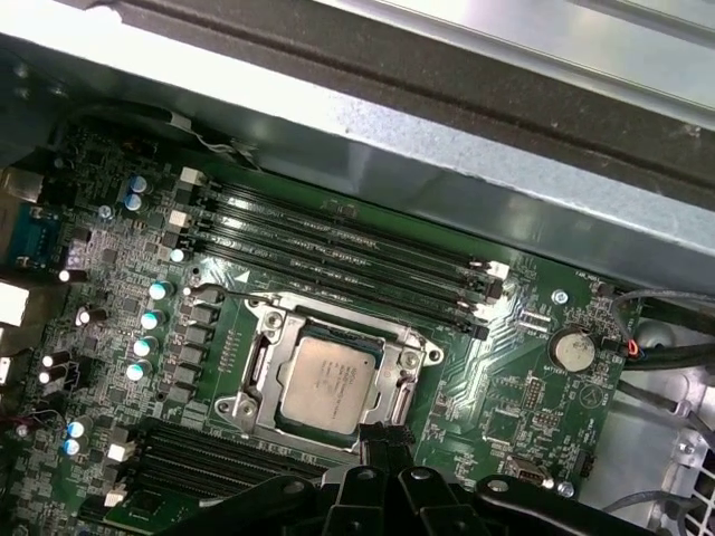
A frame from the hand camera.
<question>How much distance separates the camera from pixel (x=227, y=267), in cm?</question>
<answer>22.0</answer>
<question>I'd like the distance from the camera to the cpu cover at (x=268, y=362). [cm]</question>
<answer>21.6</answer>
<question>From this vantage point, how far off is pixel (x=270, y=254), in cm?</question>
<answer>22.0</answer>
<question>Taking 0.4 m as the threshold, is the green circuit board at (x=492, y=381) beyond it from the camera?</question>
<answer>no</answer>
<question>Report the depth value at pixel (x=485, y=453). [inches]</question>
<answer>9.0</answer>
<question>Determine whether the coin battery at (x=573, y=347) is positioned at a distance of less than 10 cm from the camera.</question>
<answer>no</answer>
